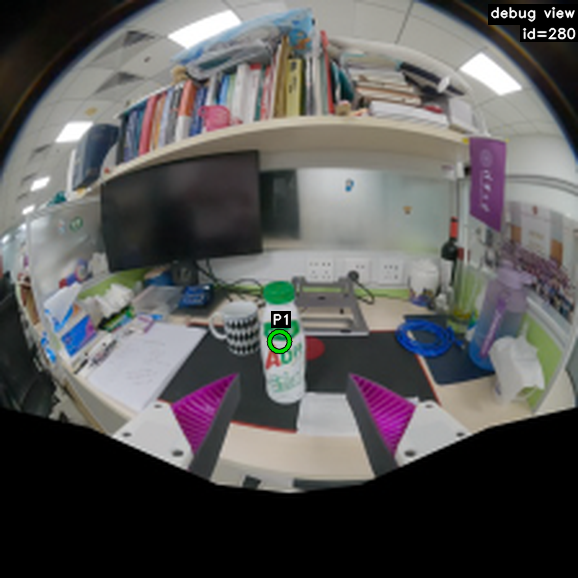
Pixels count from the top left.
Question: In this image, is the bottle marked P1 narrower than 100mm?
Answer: yes

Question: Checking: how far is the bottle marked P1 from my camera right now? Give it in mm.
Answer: 294mm

